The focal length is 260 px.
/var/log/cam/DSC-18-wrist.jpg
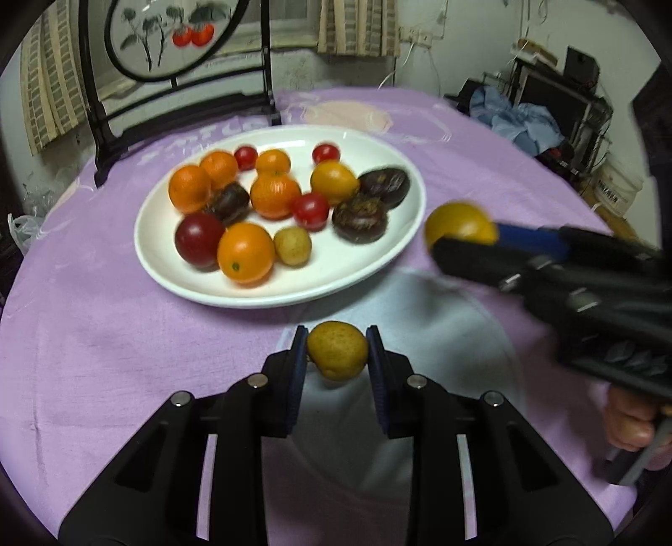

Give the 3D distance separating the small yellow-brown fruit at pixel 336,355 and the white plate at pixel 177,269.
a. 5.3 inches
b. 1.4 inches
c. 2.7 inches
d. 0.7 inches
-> a. 5.3 inches
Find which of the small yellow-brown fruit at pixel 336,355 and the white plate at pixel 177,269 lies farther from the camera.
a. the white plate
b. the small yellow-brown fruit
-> a. the white plate
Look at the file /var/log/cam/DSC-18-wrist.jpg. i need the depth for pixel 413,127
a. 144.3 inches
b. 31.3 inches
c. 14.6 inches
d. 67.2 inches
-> c. 14.6 inches
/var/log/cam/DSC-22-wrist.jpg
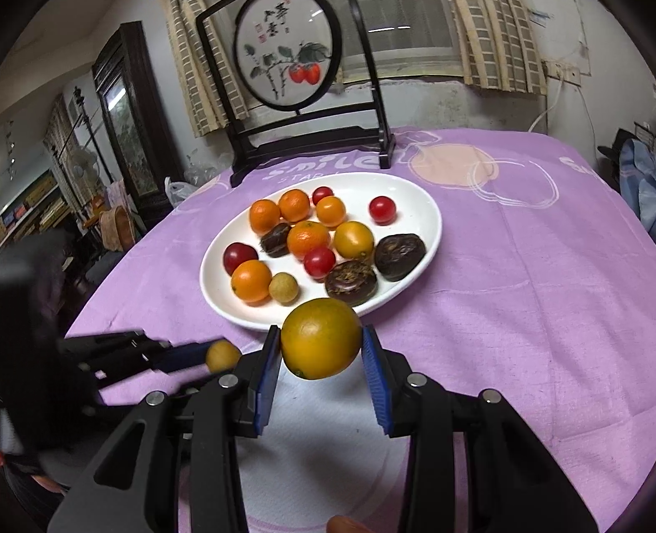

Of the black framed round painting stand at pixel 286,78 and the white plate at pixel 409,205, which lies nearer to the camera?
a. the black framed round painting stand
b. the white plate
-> b. the white plate
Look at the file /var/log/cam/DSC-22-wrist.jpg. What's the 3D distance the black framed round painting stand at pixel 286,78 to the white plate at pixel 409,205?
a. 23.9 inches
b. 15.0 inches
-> b. 15.0 inches
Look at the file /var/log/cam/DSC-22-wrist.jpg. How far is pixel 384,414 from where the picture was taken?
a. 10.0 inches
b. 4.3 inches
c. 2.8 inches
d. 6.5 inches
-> c. 2.8 inches
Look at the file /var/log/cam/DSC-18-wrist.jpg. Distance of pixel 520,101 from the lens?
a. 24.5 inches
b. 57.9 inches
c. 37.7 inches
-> c. 37.7 inches
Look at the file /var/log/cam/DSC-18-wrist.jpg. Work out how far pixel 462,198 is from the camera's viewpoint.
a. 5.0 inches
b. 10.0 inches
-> b. 10.0 inches
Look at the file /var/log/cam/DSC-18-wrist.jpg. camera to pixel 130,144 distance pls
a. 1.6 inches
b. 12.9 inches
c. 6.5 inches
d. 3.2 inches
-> b. 12.9 inches
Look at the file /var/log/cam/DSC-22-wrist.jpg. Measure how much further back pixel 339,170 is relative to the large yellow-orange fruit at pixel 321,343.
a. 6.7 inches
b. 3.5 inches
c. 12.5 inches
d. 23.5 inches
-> c. 12.5 inches
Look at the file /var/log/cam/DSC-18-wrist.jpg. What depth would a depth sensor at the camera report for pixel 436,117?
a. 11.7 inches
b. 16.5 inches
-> b. 16.5 inches
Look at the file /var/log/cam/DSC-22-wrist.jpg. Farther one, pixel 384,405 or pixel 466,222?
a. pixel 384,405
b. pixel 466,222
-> b. pixel 466,222
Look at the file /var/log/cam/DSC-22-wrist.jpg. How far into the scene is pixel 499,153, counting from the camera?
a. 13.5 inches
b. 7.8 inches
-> a. 13.5 inches
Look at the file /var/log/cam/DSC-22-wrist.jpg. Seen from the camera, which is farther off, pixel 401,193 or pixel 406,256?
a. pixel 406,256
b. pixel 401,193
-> b. pixel 401,193
